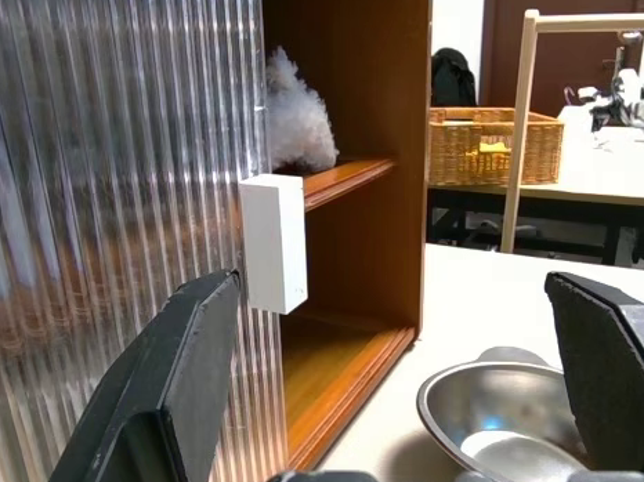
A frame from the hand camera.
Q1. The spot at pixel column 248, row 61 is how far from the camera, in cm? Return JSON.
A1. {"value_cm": 24.8}

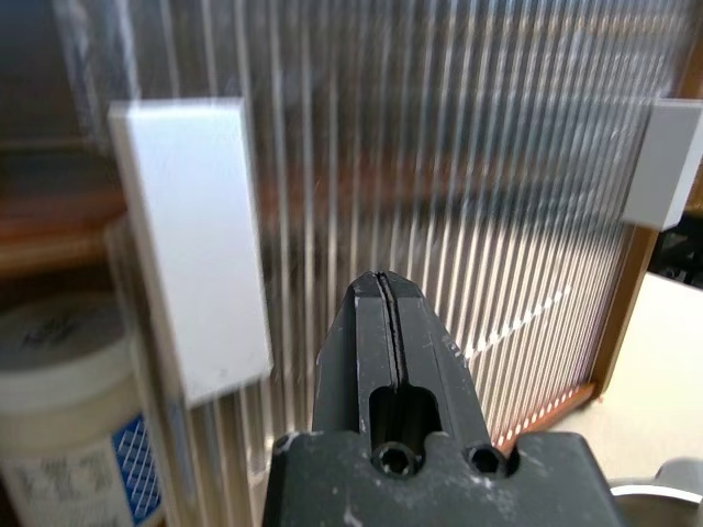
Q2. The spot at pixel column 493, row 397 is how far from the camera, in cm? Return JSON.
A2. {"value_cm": 21.6}

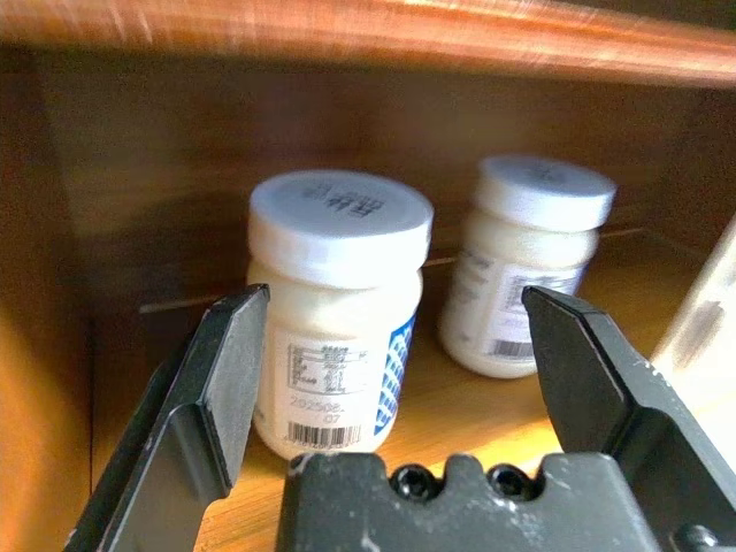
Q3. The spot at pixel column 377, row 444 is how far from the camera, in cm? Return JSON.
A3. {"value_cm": 19.7}

